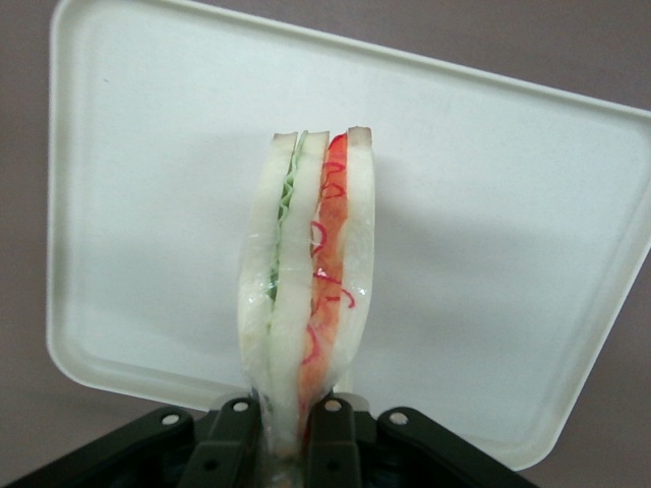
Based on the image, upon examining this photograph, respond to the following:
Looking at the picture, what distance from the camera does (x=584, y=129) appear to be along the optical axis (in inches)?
9.42

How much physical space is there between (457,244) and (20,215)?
0.30 meters

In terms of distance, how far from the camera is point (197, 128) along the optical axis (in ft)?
0.81

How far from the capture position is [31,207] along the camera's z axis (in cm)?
26.6

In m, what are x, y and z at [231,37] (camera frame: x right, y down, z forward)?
(-0.057, -0.125, 0.231)

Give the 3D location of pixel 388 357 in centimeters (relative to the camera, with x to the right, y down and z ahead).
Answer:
(4.3, 7.9, 28.7)

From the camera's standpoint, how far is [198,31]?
23.1cm

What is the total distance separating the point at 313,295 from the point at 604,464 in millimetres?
324

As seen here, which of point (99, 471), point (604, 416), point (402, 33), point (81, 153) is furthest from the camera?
point (604, 416)

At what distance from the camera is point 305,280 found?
0.13m

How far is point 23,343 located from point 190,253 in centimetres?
15.4

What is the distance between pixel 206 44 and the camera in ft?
0.76

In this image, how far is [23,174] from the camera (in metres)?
0.26

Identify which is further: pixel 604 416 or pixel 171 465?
pixel 604 416

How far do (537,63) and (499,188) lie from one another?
75 millimetres

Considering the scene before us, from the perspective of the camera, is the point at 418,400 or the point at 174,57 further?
the point at 418,400

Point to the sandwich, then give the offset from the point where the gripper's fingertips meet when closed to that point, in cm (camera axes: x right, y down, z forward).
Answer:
(308, 276), offset (0.6, -4.4, -3.3)

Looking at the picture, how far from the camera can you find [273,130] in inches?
9.66
